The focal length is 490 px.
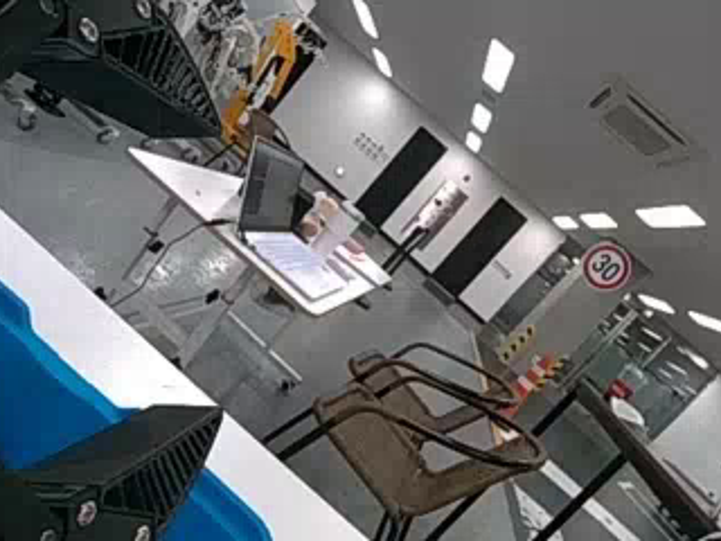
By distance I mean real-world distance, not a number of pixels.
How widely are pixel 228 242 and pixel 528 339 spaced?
742.0 cm

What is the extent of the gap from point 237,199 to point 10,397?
4.048 ft

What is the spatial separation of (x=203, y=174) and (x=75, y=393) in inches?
49.41

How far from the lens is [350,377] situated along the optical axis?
3.00 metres

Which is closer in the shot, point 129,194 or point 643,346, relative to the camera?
point 129,194

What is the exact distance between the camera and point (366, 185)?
828.7 centimetres

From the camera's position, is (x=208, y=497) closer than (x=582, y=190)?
Yes

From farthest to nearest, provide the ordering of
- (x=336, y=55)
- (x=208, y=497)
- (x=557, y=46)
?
(x=336, y=55), (x=557, y=46), (x=208, y=497)

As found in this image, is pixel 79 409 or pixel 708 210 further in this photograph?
pixel 708 210

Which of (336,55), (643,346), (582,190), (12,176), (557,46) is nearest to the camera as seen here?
(12,176)

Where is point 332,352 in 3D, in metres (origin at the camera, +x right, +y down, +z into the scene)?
(-0.175, 0.528, 3.175)

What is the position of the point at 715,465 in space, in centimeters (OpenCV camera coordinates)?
(661.5, 364.6, 856.5)

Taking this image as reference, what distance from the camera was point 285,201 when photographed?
143.9 cm

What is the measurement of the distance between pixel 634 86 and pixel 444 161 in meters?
4.79

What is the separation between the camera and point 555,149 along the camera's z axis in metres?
5.83

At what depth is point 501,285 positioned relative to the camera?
8.56 m

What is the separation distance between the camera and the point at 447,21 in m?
5.09

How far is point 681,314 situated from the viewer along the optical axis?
24.747 feet

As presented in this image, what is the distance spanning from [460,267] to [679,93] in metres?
5.59

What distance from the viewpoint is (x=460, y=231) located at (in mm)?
8405

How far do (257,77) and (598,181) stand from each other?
431.2 centimetres

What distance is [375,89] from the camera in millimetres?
8066

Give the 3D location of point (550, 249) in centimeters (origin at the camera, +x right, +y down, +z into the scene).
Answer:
(337.3, -38.1, 841.5)
